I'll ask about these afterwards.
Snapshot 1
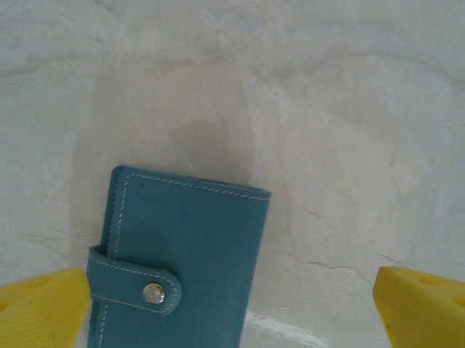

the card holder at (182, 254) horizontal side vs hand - Left.
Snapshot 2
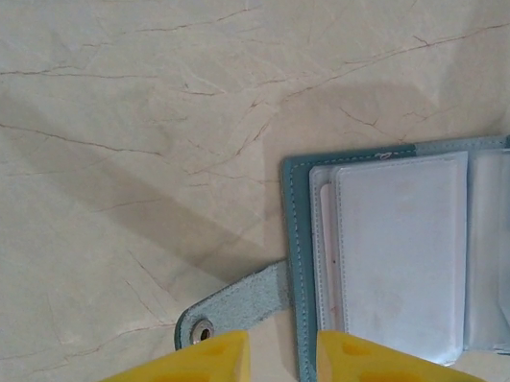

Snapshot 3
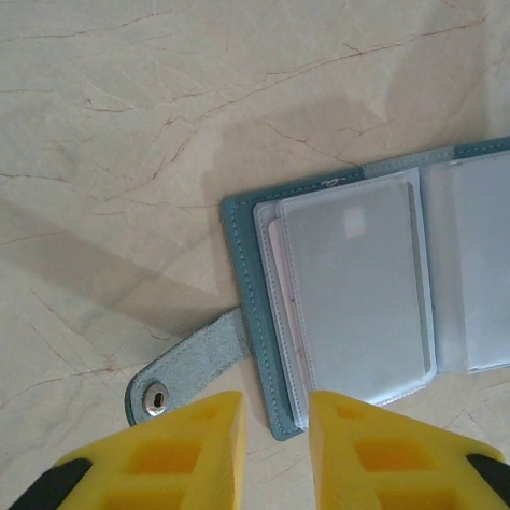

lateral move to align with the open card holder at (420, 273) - 6cm right.
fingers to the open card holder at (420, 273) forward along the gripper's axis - 8cm.
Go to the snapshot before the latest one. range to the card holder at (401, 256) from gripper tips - 8cm.
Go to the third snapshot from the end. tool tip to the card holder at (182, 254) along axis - 3cm.
